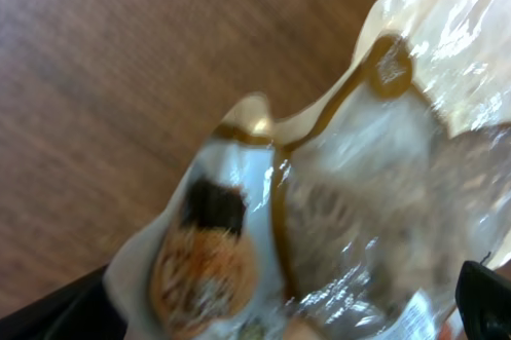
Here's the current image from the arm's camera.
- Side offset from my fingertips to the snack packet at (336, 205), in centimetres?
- 1.5 centimetres to the right
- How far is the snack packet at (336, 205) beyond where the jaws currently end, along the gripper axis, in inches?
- 1.3 inches
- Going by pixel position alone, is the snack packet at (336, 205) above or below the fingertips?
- above
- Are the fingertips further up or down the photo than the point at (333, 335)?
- up
